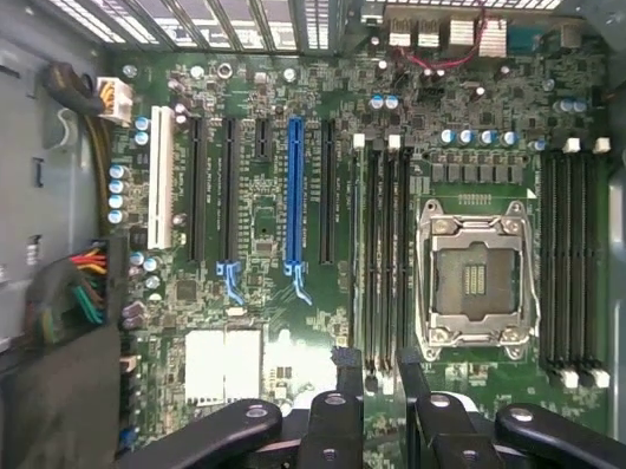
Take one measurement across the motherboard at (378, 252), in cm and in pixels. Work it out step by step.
True size ≈ 30.2 cm
Opposite edges: (132, 259), (604, 246)
Apparent size = sqrt((604 - 132)^2 + (259 - 246)^2) = 472 px
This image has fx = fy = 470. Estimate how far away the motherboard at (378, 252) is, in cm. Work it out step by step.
Depth = focal length * true size / apparent size = 470 * 30.2 / 472 = 30.1 cm
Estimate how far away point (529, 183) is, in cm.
30.6
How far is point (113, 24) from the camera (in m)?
0.251
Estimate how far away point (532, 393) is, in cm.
30.2
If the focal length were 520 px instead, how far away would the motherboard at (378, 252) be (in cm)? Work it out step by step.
Depth = focal length * true size / apparent size = 520 * 30.2 / 472 = 33.3 cm
